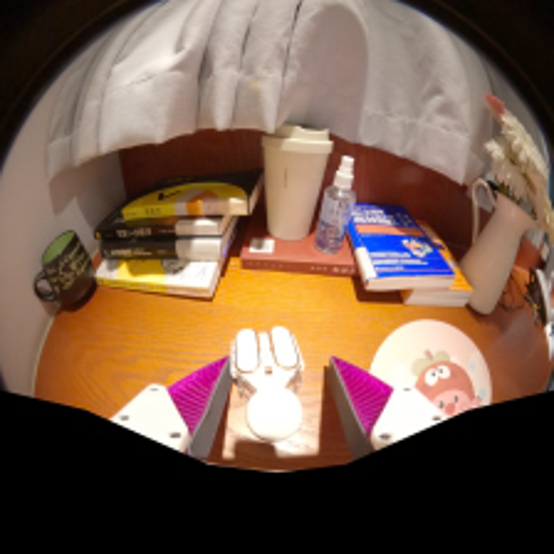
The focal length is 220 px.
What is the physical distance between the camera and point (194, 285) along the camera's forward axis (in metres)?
0.198

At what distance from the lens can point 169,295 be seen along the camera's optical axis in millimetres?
209

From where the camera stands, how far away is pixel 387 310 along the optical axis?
0.669 feet

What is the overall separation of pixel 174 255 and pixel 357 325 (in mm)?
202

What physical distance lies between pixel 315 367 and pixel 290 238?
0.156m

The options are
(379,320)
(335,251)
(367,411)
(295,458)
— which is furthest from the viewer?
(335,251)

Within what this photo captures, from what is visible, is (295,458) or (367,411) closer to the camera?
(367,411)

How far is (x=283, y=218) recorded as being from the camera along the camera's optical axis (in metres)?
0.246

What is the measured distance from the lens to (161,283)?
0.652 ft

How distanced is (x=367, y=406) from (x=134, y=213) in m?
0.290

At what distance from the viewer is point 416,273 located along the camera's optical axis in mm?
193

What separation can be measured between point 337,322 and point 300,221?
0.124m

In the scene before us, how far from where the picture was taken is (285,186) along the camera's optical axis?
21.8cm

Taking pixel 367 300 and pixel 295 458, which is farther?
pixel 367 300

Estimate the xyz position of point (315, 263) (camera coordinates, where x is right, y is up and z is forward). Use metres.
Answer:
(0.041, 0.014, 0.233)

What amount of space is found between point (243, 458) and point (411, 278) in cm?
21.7

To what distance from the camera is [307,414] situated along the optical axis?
132mm

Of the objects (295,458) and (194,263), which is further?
(194,263)

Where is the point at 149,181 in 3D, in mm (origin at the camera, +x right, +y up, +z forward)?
(-227, 168, 307)

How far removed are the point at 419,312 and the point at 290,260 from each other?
15.9 cm

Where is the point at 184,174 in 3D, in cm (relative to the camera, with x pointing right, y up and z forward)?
(-15.3, 16.7, 30.4)

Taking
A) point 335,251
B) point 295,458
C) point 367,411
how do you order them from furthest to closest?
point 335,251, point 295,458, point 367,411

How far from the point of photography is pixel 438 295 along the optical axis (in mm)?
203
